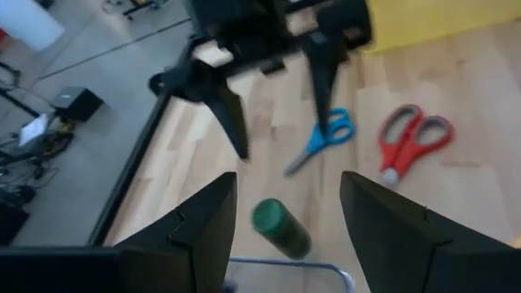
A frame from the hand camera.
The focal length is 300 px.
Tell me if the pot is wider than 1.5 centimetres.
Yep
At what distance from the camera does the pot appear? Give it in cm. Roughly is fine. Spell it out.
Twenty-five centimetres
